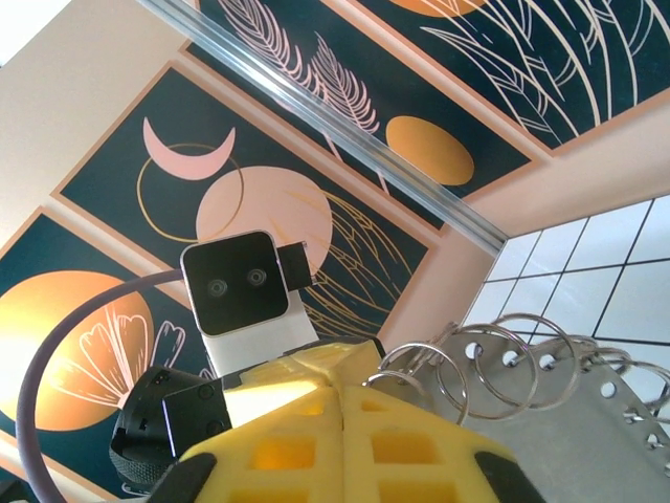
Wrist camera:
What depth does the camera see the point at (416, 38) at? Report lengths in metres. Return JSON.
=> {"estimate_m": 0.539}
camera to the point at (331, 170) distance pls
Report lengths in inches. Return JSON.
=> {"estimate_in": 32.1}
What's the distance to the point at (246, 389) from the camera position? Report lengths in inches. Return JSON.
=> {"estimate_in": 4.6}
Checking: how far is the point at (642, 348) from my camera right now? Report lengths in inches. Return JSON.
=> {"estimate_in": 15.7}
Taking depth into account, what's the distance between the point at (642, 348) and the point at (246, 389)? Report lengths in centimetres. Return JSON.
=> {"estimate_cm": 43.2}
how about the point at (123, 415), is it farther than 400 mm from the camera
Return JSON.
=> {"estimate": false}
